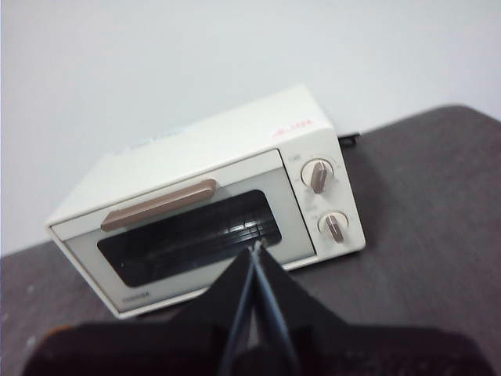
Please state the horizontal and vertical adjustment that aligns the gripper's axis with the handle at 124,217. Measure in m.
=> 0.145 meters left, then 0.099 meters down.
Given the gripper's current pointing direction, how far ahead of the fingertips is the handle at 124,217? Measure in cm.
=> 23.5 centimeters.
